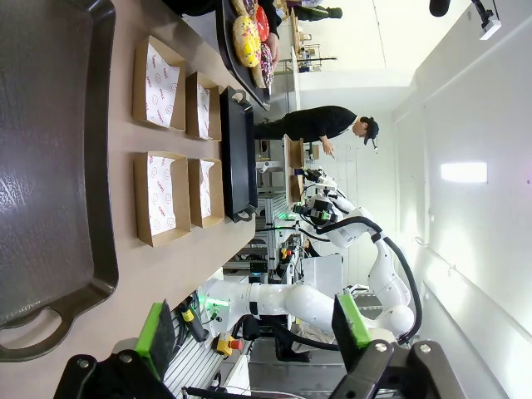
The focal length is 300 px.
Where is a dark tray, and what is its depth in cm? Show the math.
Pixel: (243, 197)
Edges: (235, 90), (241, 220)
Size in the image = sqrt((241 - 235)^2 + (220 - 90)^2) = 130 px
Physical size: about 41.2 cm
Distance = focal length * physical size / size in the image = 300 * 41.2 / 130 = 95.1 cm
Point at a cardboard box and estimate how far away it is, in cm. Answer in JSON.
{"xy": [219, 207], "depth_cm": 74.5}
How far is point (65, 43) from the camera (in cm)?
26.1
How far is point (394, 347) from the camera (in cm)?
9.3
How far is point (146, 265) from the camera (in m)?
0.446
